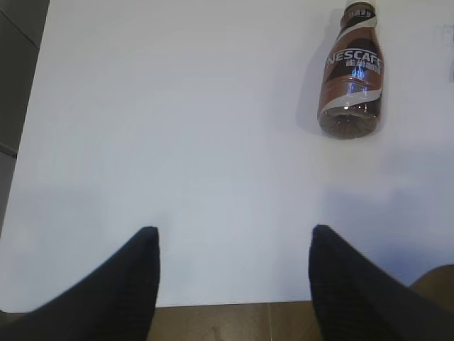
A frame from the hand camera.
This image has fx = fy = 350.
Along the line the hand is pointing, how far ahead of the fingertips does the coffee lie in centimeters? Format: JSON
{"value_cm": 23.8}

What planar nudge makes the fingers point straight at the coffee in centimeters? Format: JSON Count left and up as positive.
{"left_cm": -11.3, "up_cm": 3.1}

